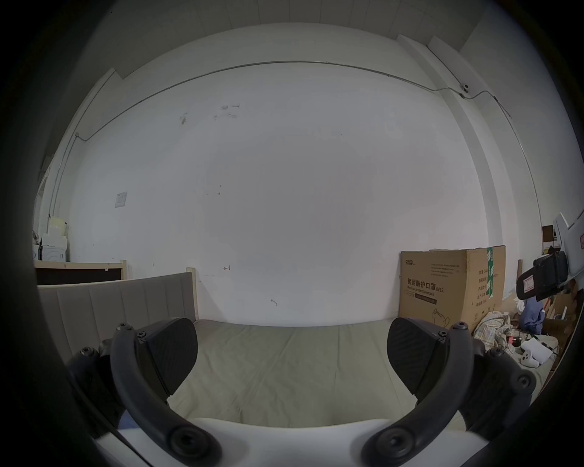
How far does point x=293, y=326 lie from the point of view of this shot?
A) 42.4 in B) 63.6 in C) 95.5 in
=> A
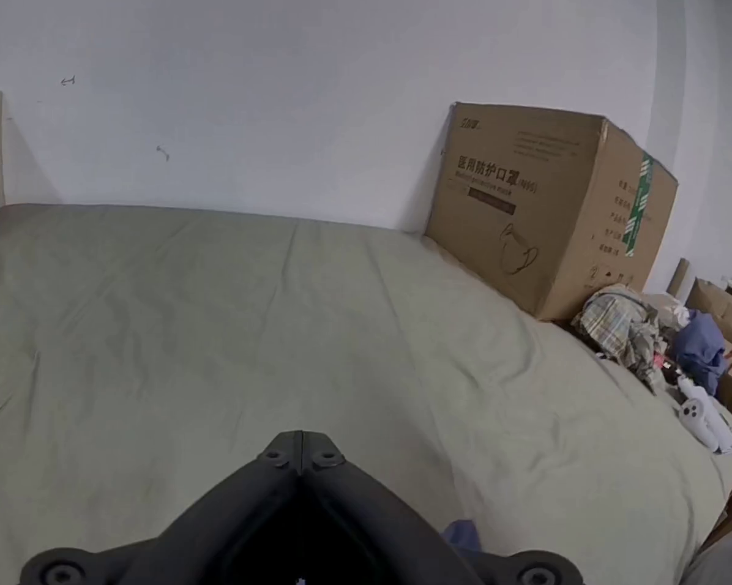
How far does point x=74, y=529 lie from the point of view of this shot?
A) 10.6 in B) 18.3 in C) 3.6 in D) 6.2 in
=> D
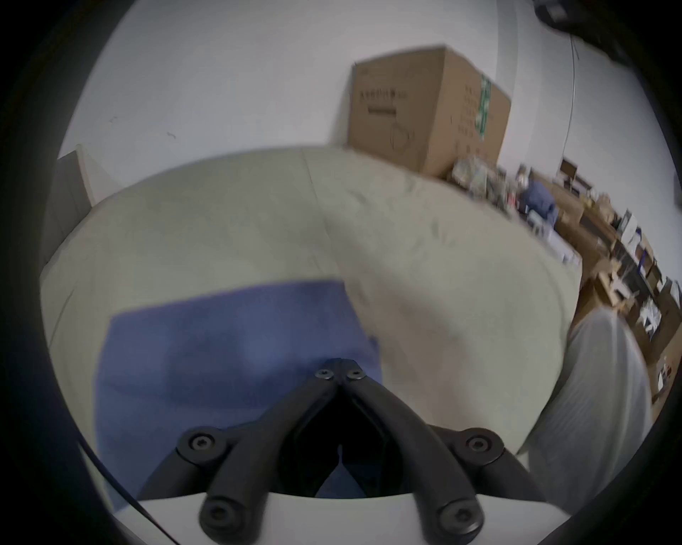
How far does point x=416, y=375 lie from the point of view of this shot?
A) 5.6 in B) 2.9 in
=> A
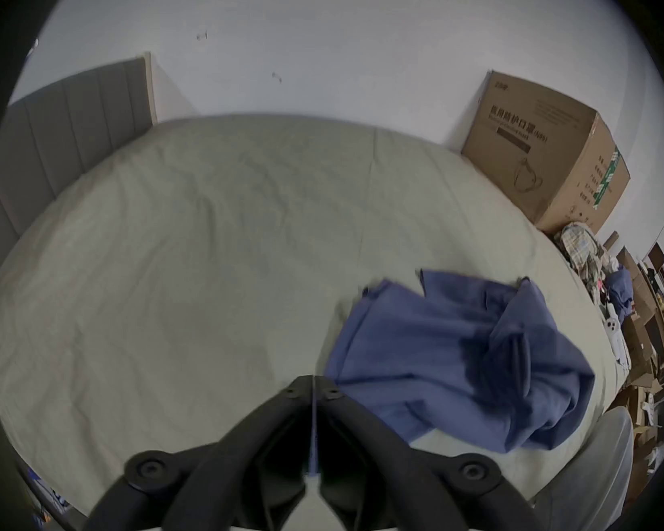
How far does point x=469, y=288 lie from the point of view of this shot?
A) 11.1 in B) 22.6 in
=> A
